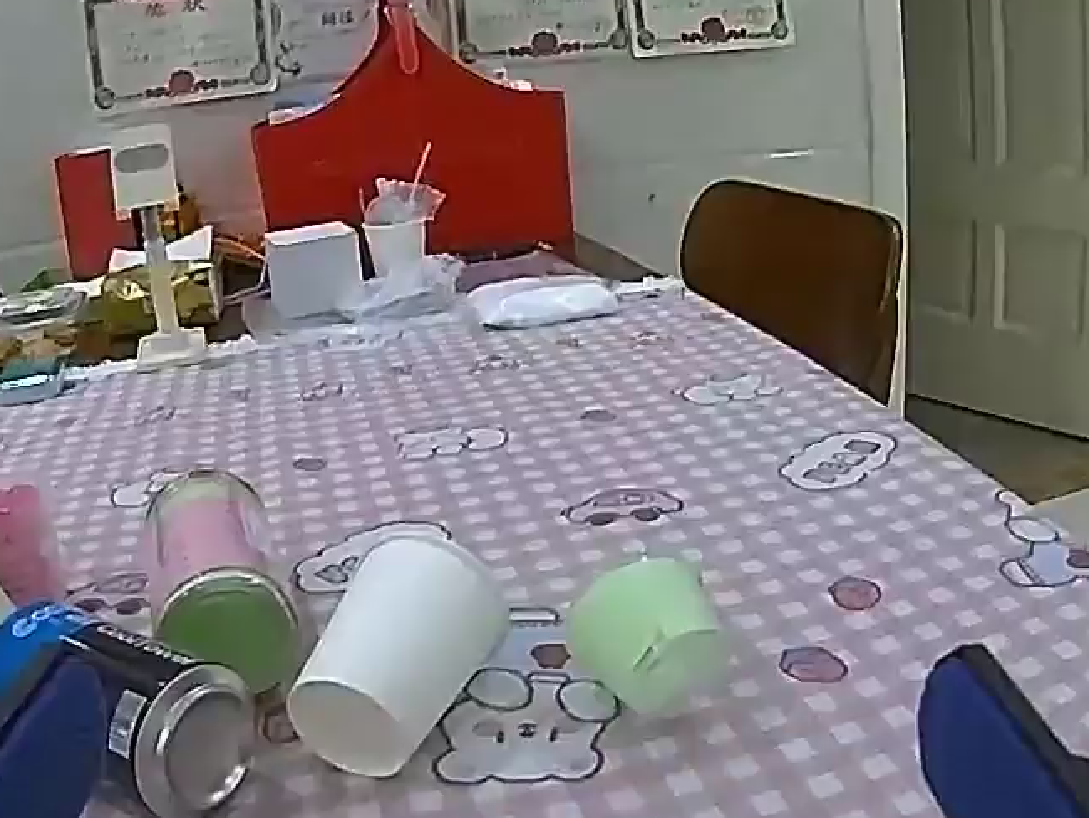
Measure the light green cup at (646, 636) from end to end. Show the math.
Real size ≈ 5.9 cm
Edges: (580, 664), (714, 609)
Size in pixels = √((714 − 580)² + (664 − 609)²) = 145 px
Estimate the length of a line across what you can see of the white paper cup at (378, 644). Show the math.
Real size ≈ 5.9 cm
Edges: (333, 614), (456, 696)
Size in pixels = √((456 − 333)² + (696 − 614)²) = 148 px
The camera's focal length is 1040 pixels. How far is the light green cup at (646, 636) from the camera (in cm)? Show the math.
Distance from the camera = focal length × real size / size in pixels = 1040 × 5.9 / 145 = 42.3 cm
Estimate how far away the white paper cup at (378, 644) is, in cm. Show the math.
Distance from the camera = focal length × real size / size in pixels = 1040 × 5.9 / 148 = 41.5 cm
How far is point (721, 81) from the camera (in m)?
1.623
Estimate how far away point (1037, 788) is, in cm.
8.7
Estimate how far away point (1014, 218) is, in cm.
235.1
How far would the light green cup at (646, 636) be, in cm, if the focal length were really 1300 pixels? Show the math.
Distance from the camera = focal length × real size / size in pixels = 1300 × 5.9 / 145 = 52.9 cm
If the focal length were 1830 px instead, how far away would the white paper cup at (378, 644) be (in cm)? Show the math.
Distance from the camera = focal length × real size / size in pixels = 1830 × 5.9 / 148 = 73.0 cm
